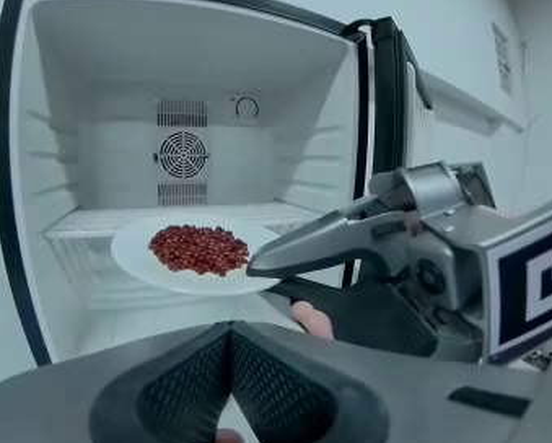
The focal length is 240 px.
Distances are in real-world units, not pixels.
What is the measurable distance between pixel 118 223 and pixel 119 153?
173mm

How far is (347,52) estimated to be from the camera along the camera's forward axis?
0.283 meters

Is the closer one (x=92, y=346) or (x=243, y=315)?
(x=92, y=346)

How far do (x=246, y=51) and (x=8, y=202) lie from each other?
12.96 inches

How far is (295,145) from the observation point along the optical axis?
0.405 meters

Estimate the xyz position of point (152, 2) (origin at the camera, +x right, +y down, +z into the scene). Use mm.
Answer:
(-106, -206, 159)

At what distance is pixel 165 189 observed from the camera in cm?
39.7

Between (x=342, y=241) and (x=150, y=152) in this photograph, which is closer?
(x=342, y=241)

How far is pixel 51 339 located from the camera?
18.1 centimetres

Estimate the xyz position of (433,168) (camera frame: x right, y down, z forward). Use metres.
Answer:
(0.094, -0.029, 0.137)

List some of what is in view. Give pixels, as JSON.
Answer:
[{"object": "plate", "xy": [135, 258]}]

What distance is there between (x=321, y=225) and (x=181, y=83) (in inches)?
14.50

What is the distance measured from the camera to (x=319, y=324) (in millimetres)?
130

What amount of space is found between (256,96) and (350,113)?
212 mm

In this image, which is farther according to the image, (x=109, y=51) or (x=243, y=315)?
(x=243, y=315)

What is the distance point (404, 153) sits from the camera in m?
0.290

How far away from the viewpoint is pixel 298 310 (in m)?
0.141

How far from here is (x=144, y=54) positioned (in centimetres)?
25.4
